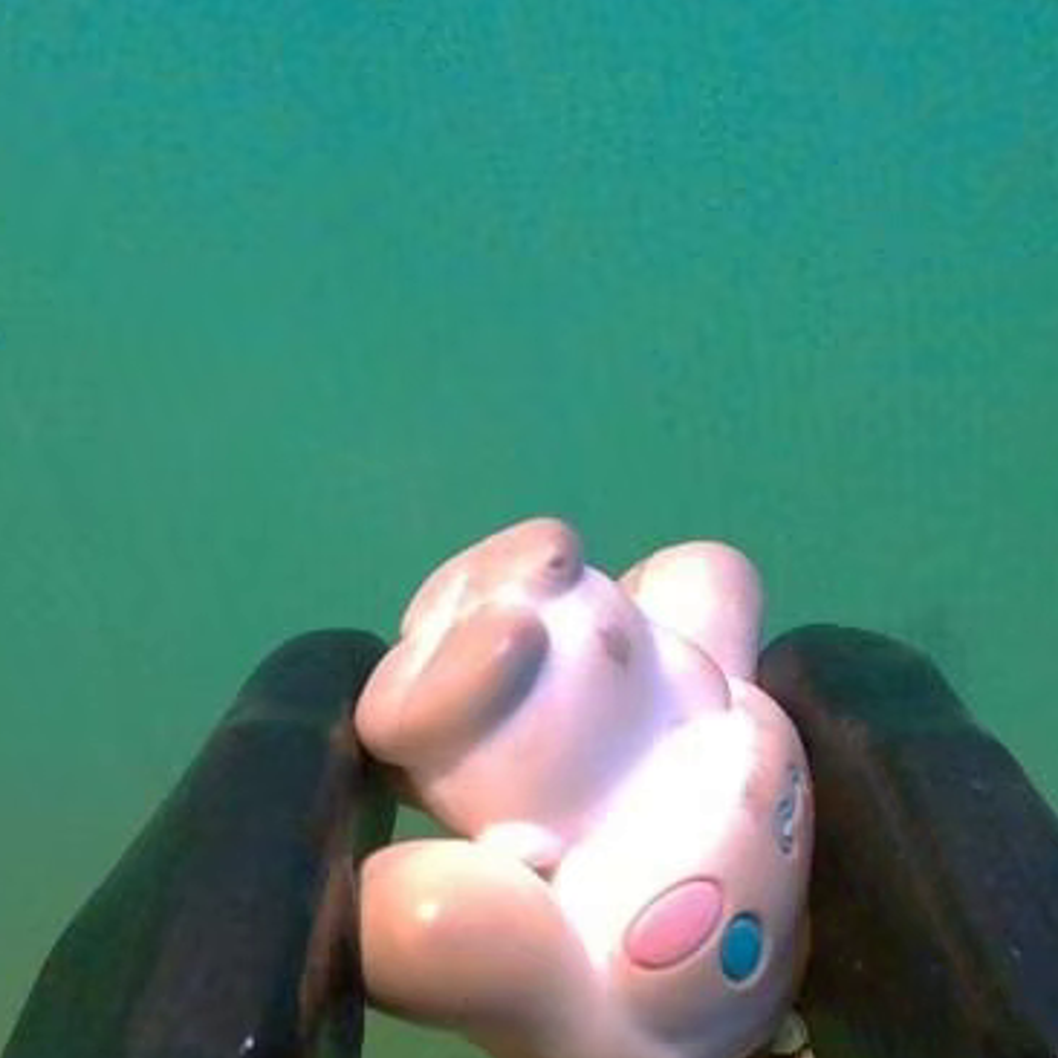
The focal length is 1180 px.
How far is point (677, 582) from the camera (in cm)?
9.6
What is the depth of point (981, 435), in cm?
15.7
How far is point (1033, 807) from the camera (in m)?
0.071
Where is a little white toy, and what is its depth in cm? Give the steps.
Location: (573, 718)
Edge pixels: (432, 815), (810, 815)
Apparent span = 810 - 432 = 378 px
Real span ≈ 2.6 cm
Depth = focal length × real span / apparent span = 1180 × 2.6 / 378 = 8.1 cm
